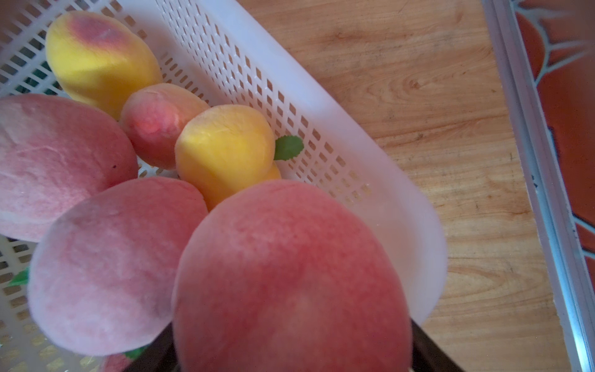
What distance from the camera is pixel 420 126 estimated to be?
0.689ft

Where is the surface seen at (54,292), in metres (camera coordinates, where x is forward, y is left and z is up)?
(0.077, 0.088, -0.038)

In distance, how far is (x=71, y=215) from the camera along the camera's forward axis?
0.278 feet

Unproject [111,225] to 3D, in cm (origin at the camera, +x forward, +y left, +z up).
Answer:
(8.4, 7.3, -1.6)

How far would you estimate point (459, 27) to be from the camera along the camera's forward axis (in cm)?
21.9

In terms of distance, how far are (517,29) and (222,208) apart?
0.375 m

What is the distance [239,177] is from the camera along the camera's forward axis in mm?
137

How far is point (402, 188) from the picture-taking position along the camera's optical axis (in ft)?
0.338

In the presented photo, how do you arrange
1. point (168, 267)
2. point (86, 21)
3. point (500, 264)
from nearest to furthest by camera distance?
1. point (168, 267)
2. point (86, 21)
3. point (500, 264)

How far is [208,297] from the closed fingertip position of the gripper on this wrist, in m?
0.049

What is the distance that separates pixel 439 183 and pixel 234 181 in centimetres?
19.3

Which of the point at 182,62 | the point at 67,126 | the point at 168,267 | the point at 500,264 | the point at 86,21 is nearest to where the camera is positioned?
the point at 168,267

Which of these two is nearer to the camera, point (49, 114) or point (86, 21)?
point (49, 114)

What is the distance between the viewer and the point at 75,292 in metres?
0.077

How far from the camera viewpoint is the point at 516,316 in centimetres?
18.4

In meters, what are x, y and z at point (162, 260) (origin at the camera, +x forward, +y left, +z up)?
(0.089, 0.055, -0.031)

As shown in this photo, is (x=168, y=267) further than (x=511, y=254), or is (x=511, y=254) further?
(x=511, y=254)

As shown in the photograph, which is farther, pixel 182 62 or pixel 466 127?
pixel 182 62

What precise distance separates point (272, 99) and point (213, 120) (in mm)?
40

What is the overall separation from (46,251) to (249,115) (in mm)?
113

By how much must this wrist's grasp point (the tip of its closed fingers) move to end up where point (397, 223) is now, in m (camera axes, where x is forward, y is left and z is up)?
(0.012, -0.054, 0.031)

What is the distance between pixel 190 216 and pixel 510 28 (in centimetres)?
37.6

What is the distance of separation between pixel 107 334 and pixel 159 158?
0.114 metres

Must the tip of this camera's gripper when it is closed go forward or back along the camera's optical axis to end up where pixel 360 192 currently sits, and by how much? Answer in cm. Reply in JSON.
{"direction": "forward", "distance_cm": 2.7}

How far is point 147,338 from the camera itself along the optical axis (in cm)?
8.6

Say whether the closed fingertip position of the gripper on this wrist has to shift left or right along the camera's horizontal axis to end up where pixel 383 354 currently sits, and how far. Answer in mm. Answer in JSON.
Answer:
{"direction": "right", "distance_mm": 22}

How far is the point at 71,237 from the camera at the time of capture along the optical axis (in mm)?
80
